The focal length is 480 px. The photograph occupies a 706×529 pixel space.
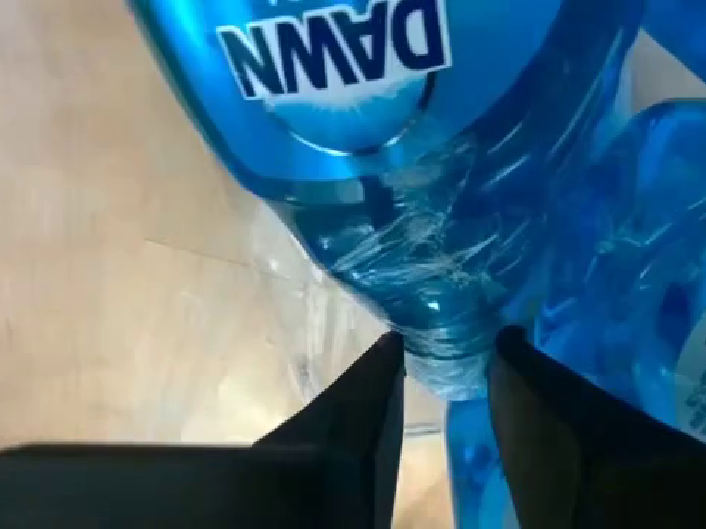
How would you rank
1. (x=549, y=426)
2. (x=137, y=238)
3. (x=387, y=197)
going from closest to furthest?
(x=549, y=426), (x=387, y=197), (x=137, y=238)

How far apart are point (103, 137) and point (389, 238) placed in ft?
0.184

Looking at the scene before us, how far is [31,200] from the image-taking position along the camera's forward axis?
10.6 centimetres

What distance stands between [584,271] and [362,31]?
70mm

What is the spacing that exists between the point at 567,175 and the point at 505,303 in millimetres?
31

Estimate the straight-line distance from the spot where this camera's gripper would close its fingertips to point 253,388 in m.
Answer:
0.061

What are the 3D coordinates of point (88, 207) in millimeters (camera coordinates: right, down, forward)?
(-55, -12, 105)

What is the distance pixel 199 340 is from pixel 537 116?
0.098 metres

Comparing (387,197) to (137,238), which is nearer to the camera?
(387,197)

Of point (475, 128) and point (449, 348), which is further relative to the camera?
point (449, 348)

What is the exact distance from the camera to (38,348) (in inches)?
5.72

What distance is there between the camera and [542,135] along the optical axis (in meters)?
0.083

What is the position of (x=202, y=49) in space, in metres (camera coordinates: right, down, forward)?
(-0.023, -0.033, 0.076)

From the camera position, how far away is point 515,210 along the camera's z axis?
0.091 m

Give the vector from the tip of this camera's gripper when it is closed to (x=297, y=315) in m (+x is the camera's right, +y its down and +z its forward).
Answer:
(-0.033, -0.007, 0.009)

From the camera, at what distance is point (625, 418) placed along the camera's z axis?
0.201 ft

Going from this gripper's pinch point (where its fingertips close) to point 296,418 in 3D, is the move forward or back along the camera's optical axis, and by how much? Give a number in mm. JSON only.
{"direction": "back", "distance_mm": 40}

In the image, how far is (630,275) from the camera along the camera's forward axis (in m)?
0.099

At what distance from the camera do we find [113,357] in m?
0.142

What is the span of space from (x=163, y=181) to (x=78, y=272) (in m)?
0.041

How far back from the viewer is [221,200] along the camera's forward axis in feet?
0.319

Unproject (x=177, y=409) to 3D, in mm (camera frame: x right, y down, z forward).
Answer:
(-56, 46, 157)

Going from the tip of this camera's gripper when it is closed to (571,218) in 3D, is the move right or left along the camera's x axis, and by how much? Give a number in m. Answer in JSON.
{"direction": "right", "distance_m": 0.026}

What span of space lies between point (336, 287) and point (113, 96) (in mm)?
55

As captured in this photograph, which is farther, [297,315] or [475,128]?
[297,315]

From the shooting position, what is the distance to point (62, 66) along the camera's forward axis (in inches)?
3.30

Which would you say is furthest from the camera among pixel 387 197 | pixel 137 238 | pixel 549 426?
pixel 137 238
